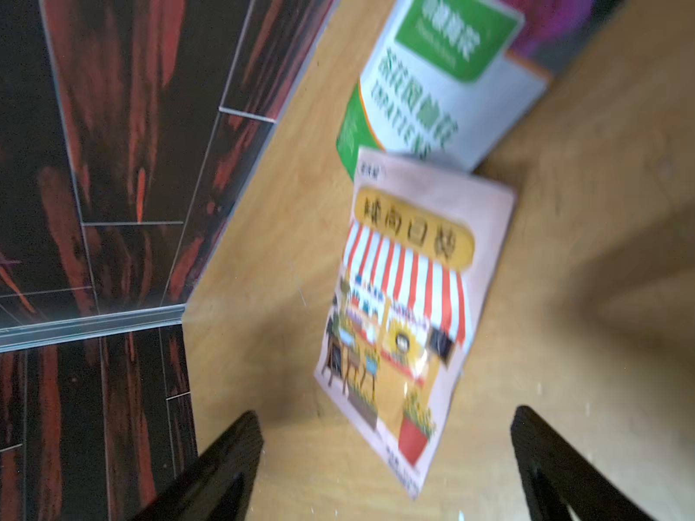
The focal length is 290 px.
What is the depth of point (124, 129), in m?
0.28
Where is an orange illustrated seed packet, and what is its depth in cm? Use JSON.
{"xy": [408, 306], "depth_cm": 16.5}
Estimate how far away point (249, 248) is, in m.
0.37
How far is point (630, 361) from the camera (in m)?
0.10
